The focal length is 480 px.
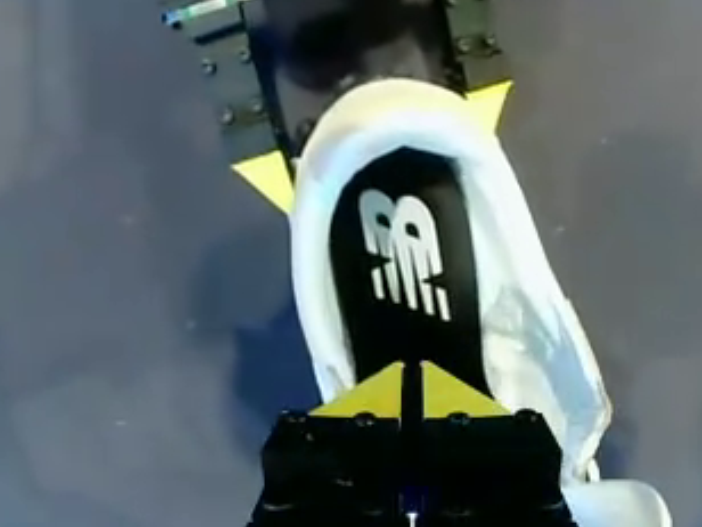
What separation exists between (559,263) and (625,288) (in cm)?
4.6

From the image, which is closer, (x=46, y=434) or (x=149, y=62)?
(x=149, y=62)

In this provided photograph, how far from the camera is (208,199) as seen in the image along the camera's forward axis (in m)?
0.238

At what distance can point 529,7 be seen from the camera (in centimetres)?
22.3

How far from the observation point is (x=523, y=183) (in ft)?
0.770

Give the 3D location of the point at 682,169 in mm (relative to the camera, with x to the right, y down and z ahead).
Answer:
(196, -50, 232)

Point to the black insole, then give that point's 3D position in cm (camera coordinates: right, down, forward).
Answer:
(406,252), at (2.3, -0.5, 19.6)

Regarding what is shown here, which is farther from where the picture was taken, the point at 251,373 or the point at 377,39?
the point at 251,373

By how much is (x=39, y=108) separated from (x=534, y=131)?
287 millimetres

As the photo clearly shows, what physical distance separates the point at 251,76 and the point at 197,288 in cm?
12.1

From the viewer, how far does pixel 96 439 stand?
10.09 inches

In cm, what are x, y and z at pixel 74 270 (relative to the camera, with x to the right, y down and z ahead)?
(-16.0, 1.0, 24.4)

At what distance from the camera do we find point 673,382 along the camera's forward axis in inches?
9.71

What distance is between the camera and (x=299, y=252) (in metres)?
0.151

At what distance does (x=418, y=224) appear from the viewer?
0.194 m

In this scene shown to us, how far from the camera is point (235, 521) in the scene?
0.853 feet

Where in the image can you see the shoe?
(532, 315)
